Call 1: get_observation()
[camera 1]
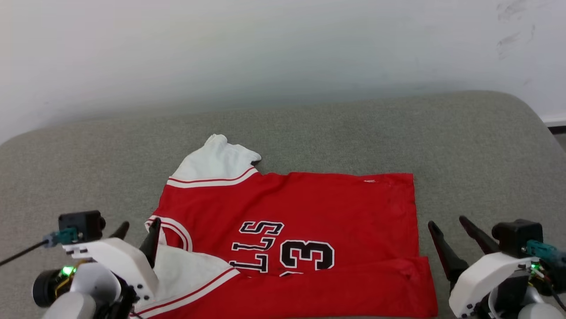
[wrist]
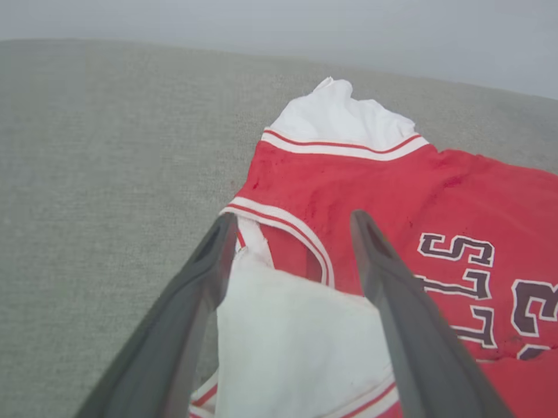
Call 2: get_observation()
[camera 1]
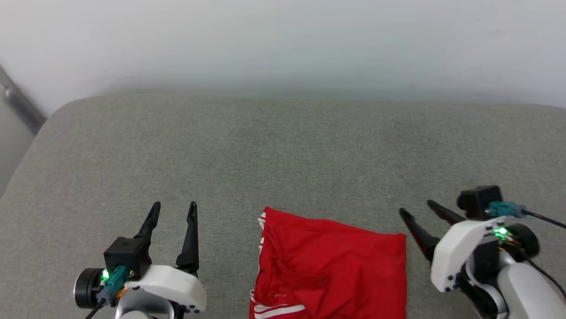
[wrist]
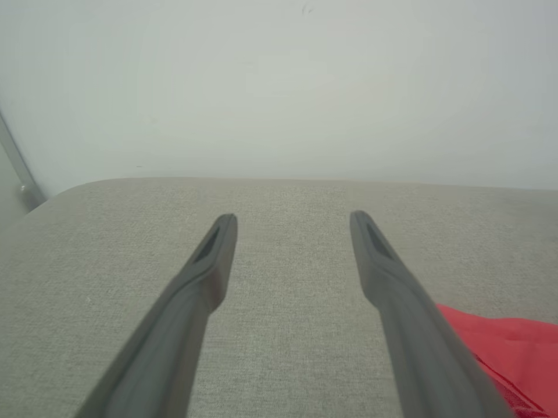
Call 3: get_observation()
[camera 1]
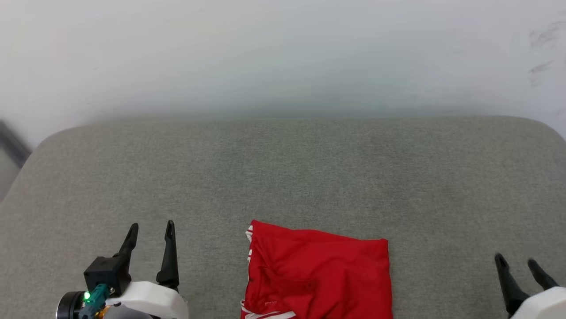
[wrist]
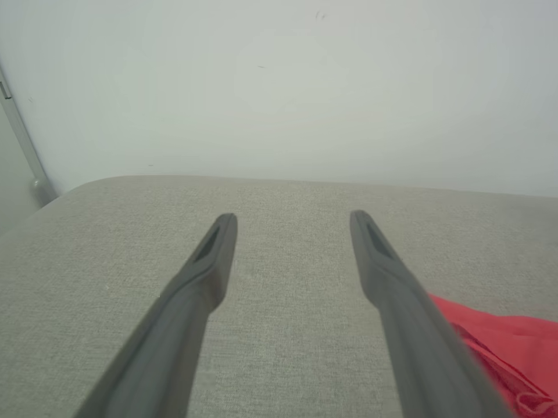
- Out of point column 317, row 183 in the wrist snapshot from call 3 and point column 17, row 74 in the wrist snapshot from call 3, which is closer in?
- Point column 317, row 183 in the wrist snapshot from call 3.
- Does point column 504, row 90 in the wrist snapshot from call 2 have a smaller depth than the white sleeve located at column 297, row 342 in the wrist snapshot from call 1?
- No.
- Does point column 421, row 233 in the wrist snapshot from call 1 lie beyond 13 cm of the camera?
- Yes.
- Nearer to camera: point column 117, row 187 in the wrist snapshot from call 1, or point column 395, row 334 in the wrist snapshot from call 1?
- Point column 395, row 334 in the wrist snapshot from call 1.
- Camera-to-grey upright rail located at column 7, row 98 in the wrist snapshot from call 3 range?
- 65.2 cm.
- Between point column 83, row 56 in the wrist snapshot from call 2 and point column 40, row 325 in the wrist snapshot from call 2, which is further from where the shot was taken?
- Point column 83, row 56 in the wrist snapshot from call 2.
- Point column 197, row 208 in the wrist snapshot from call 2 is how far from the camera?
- 40.3 cm.
